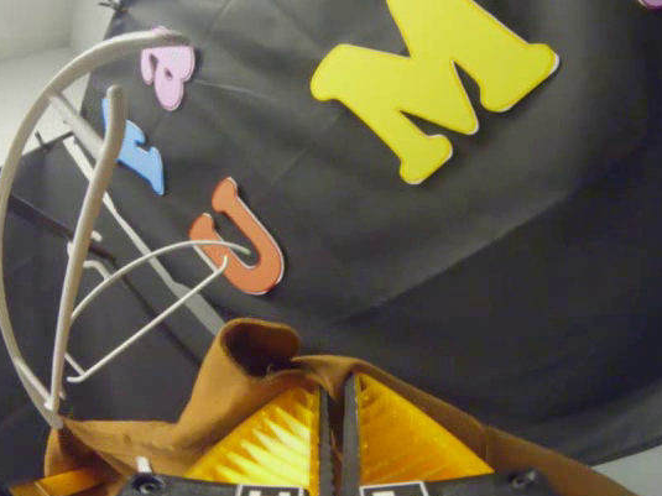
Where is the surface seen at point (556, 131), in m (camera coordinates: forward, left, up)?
(0.494, -0.332, 0.187)

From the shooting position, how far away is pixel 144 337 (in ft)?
3.341

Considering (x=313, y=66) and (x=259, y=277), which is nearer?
(x=313, y=66)

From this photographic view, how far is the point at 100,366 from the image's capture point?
1.022 metres

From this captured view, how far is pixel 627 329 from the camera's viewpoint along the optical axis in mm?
579

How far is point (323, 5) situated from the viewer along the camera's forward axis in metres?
0.576

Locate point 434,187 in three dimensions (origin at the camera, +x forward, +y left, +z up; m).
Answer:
(0.644, -0.175, 0.114)

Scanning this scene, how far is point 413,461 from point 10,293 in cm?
150.3

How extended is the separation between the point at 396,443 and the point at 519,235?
58.8 centimetres

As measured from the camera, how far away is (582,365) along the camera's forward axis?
0.658 m

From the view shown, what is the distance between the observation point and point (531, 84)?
1.560ft

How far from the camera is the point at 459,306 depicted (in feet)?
2.385

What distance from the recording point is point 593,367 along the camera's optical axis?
2.130 feet

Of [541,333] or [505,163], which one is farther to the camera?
[541,333]

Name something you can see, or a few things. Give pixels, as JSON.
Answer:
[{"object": "white hanger", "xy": [58, 233]}, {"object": "brown garment", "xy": [261, 349]}]

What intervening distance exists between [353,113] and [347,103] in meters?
0.023

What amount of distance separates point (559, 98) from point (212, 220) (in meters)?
0.854
